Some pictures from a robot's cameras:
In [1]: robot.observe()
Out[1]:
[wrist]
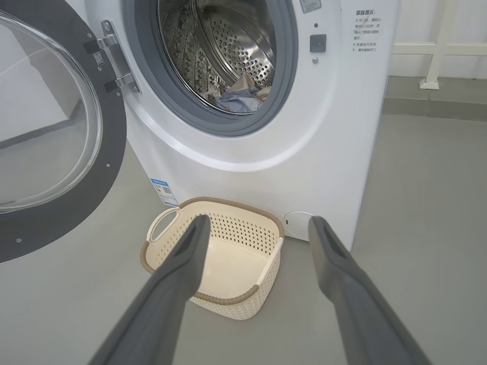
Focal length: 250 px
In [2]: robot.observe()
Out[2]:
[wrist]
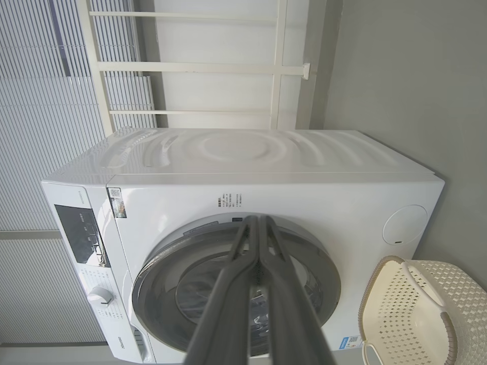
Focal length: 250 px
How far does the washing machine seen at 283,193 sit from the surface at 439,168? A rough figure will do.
0.38 meters
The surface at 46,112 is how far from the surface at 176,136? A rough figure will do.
1.02 meters
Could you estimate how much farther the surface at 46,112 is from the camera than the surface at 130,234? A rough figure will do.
0.84 meters
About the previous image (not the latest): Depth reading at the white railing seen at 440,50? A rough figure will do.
1.00 meters
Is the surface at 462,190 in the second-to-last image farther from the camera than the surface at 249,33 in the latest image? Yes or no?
no
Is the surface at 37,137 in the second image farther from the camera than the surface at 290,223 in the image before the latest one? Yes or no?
yes
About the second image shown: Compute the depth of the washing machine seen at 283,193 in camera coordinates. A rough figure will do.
0.49 meters
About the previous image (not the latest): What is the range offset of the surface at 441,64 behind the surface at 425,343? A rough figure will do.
0.68 meters
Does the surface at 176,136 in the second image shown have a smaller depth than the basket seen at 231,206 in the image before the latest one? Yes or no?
no
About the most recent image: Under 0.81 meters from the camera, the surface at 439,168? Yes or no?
yes
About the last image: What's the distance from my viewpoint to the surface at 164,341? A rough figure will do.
0.61 meters
